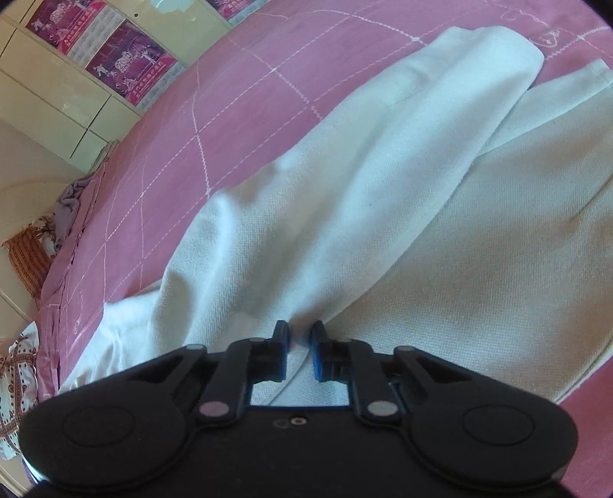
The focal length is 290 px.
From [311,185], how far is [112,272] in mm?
401

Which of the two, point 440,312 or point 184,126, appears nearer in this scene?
point 440,312

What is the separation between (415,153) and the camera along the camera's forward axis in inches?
5.65

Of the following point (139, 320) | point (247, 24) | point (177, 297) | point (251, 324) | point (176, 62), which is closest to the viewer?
point (251, 324)

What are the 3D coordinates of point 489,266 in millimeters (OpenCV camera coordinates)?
(88, 3, 111)

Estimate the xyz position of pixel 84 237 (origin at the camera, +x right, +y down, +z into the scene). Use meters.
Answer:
(-0.605, -0.065, 0.638)

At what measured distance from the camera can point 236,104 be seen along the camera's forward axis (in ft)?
1.121

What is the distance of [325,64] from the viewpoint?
262mm

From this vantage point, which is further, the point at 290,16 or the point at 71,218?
the point at 71,218

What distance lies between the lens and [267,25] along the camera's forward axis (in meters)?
0.507

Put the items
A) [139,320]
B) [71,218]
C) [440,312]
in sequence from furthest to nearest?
[71,218] → [139,320] → [440,312]

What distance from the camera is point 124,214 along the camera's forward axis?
44.7 cm

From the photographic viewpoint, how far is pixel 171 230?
312mm

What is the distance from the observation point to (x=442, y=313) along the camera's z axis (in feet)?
0.387

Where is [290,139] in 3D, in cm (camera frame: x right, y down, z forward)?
(-0.8, -11.0, 24.2)

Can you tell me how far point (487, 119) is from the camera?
0.427 ft

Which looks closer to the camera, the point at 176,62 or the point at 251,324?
the point at 251,324

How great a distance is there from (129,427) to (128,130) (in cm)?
187.9

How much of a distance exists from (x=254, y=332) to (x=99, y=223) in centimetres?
61.5

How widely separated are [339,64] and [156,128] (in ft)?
1.963

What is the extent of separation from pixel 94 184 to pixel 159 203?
0.936m

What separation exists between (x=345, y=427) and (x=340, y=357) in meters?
0.045

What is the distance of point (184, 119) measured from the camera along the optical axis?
0.449 m
